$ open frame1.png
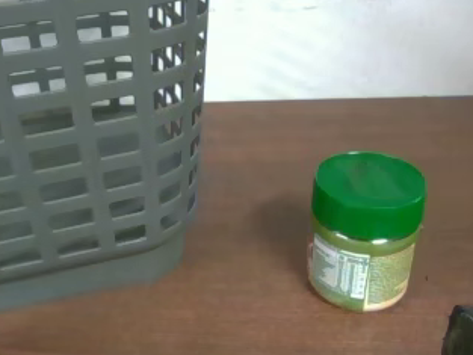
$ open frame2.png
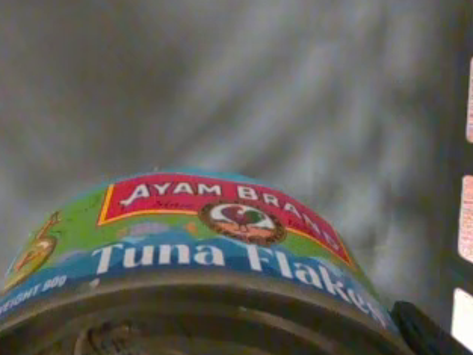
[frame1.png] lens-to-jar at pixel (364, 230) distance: 29.3 cm
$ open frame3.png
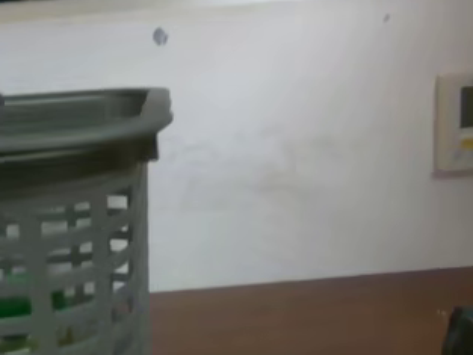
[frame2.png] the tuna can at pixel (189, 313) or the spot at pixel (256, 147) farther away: the spot at pixel (256, 147)
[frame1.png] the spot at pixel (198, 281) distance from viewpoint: 35.1 cm
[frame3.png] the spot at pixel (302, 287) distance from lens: 65.4 cm
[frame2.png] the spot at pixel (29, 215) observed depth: 17.1 cm
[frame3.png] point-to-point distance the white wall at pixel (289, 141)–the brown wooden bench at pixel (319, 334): 23.2 cm
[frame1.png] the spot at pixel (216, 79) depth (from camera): 61.3 cm
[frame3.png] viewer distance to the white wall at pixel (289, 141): 62.9 cm
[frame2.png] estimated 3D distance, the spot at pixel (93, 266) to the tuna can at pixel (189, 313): 1.4 cm
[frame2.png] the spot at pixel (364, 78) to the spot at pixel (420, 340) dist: 11.0 cm
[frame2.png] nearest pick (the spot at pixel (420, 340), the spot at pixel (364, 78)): the spot at pixel (420, 340)
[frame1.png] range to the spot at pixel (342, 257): 30.8 cm
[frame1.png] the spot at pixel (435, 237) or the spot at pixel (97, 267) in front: the spot at pixel (97, 267)
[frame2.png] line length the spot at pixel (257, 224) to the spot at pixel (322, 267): 1.1 cm
